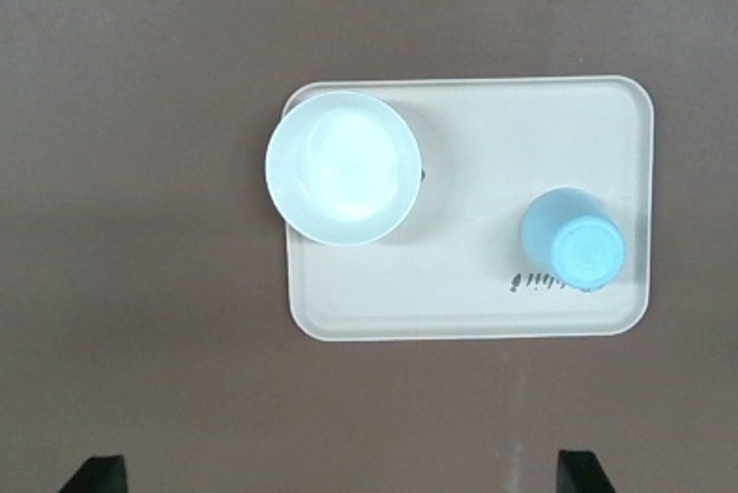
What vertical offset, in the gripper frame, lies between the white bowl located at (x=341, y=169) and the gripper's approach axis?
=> Up 0.043 m.
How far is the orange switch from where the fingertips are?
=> I can't find the orange switch in this picture.
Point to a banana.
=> I'd need a view that shows the banana, and this one doesn't.
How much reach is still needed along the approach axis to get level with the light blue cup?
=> 0.361 m.
